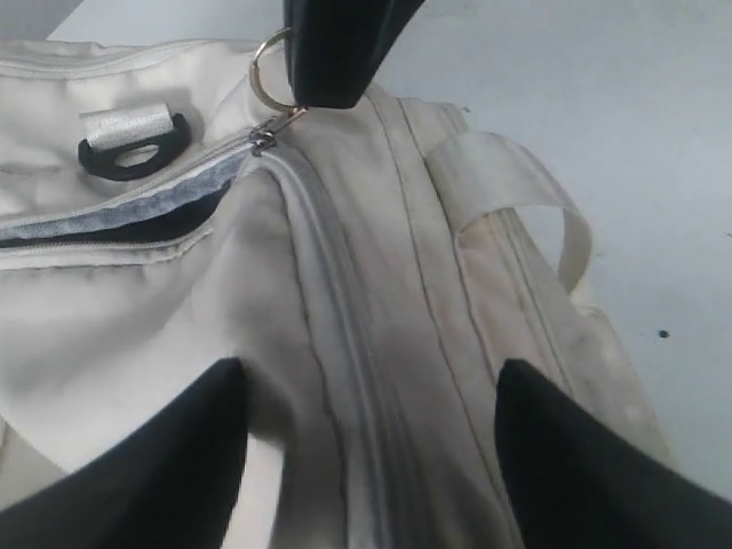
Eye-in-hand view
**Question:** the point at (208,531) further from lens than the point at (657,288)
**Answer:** No.

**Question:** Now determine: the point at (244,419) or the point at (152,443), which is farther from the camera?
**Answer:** The point at (244,419).

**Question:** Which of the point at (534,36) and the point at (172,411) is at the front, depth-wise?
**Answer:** The point at (172,411).

